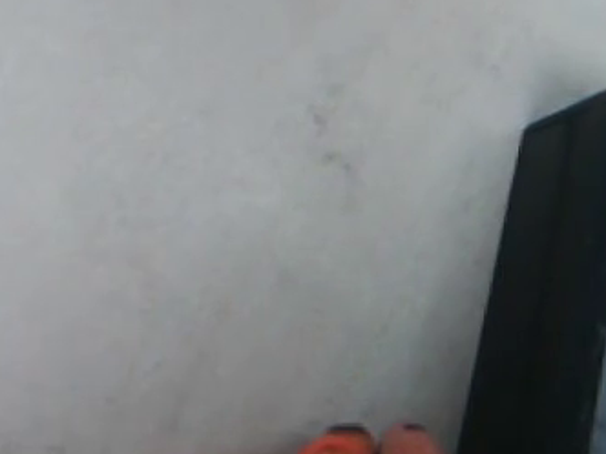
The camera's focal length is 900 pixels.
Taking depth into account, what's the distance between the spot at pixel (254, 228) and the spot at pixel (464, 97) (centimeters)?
Around 4.1 centimeters

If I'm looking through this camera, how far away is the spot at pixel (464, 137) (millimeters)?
Around 140 millimeters

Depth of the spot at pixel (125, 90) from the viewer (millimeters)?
Around 124 millimeters

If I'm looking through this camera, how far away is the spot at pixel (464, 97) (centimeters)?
Around 14.1 centimeters

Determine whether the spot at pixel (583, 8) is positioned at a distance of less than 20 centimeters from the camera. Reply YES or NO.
YES

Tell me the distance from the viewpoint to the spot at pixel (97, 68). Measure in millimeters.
Around 124 millimeters

